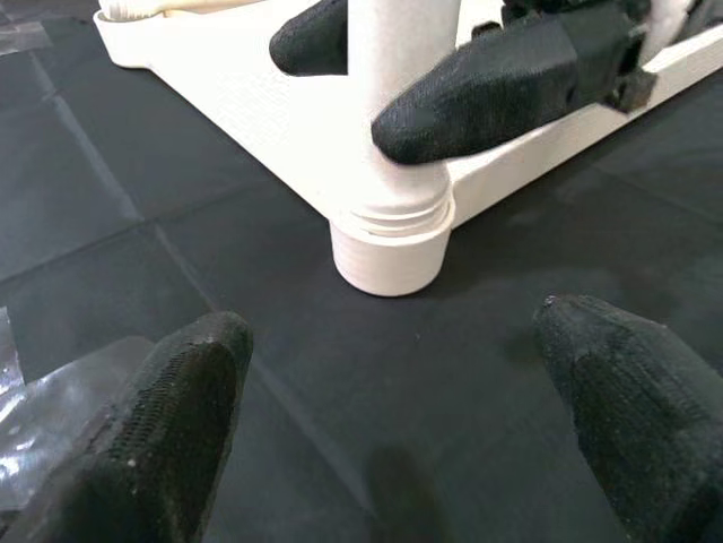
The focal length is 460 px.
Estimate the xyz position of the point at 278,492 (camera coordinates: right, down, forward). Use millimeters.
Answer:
(-29, 75, 155)

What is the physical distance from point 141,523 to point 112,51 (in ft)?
1.50

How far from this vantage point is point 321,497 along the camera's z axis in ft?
0.51

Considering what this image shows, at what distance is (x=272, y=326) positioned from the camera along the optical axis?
0.20 metres

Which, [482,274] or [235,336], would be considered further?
[482,274]

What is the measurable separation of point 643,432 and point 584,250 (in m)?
0.19

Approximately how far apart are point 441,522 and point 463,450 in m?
0.03

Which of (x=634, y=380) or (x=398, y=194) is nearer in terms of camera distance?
(x=634, y=380)

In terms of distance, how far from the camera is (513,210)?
0.853ft

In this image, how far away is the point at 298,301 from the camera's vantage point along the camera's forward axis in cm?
21.5

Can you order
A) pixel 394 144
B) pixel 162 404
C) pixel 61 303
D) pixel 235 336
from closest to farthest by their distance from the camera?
pixel 162 404, pixel 235 336, pixel 394 144, pixel 61 303

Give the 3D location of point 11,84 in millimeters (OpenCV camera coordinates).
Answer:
(-305, -162, 395)

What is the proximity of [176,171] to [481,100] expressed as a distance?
0.23 m

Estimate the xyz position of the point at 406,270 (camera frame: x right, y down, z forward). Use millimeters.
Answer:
(17, 0, 197)

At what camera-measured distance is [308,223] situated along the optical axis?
9.93 inches

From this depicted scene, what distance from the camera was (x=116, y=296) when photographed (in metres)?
0.22

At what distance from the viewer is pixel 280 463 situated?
16.2 cm

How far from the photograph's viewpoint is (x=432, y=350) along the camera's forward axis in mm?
195

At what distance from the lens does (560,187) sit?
276 millimetres

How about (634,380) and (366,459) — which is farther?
(366,459)

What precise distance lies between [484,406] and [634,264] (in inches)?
4.76

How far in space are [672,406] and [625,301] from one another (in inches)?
6.74

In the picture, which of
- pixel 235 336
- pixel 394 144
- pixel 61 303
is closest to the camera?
pixel 235 336
